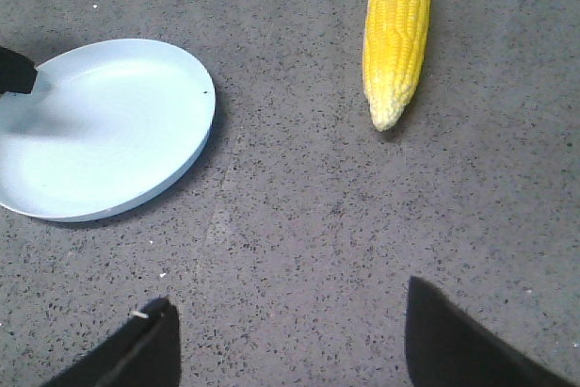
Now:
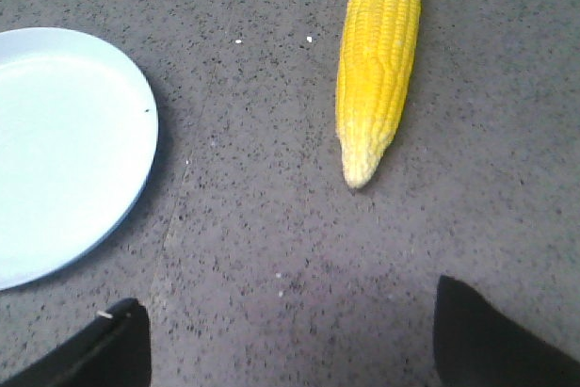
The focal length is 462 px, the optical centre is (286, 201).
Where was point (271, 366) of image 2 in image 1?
[317, 273]
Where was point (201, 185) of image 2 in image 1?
[251, 145]
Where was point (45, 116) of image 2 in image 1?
[124, 103]
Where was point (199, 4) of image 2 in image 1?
[244, 20]
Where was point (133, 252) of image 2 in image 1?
[196, 194]
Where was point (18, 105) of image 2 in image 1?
[103, 98]
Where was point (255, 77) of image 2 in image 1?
[293, 67]
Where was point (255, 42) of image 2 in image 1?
[292, 43]
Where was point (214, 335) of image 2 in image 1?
[267, 250]
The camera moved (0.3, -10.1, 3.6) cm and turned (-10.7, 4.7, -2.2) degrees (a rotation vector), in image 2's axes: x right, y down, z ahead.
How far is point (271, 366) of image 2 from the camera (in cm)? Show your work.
Match in image 1: (317, 273)
Lens distortion: small
Without the rotation = (317, 273) rotated by (10.7, -4.7, 2.2) degrees = (278, 186)
Disparity in y = 186 − 366 = -180 px
Pixels from centre = 186 − 201 = -15 px
Depth = (focal length × move down − pixels from centre × move ahead) / disparity = (462 × (-10.1) − (-15) × 3.6) / (-180) = (-4666.2 − (-54)) / (-180) = -4612.2 / (-180) = 25.6 cm
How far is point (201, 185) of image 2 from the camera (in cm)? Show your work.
Match in image 1: (251, 145)
Lens distortion: small
Without the rotation = (251, 145) rotated by (10.7, -4.7, 2.2) degrees = (214, 51)
Disparity in y = 51 − 185 = -134 px
Pixels from centre = 51 − 201 = -150 px
Depth = (focal length × move down − pixels from centre × move ahead) / disparity = (462 × (-10.1) − (-150) × 3.6) / (-134) = (-4666.2 − (-540)) / (-134) = -4126.2 / (-134) = 30.8 cm
